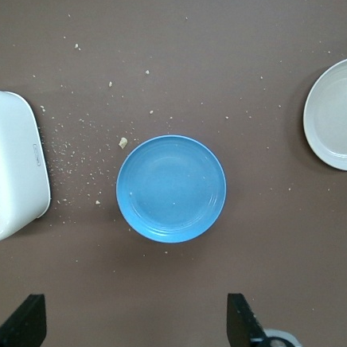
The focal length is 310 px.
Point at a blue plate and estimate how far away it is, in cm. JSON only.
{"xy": [171, 188], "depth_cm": 57.5}
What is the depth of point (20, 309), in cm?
13.2
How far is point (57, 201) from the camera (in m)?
0.582
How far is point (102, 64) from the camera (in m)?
0.542
